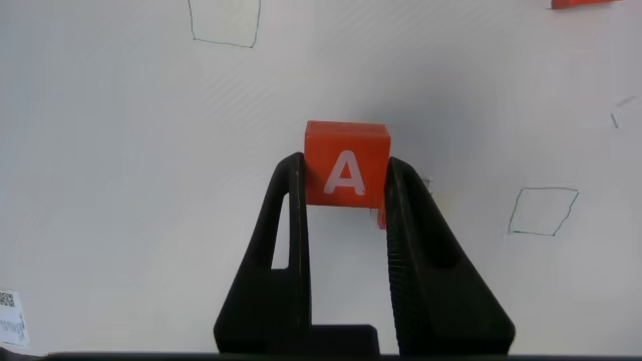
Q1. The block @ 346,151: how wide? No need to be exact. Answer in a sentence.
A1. I'd put it at 1 inch.

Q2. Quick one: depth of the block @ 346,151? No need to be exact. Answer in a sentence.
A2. The camera is 5 inches from the block @ 346,151.

